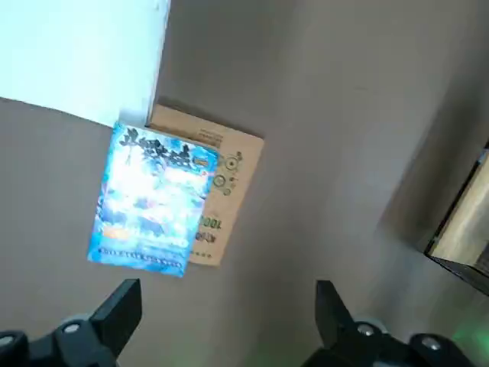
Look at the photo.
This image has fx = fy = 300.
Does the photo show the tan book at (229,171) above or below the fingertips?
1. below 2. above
2

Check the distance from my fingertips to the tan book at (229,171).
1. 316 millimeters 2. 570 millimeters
1

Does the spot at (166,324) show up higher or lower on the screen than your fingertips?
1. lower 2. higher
1

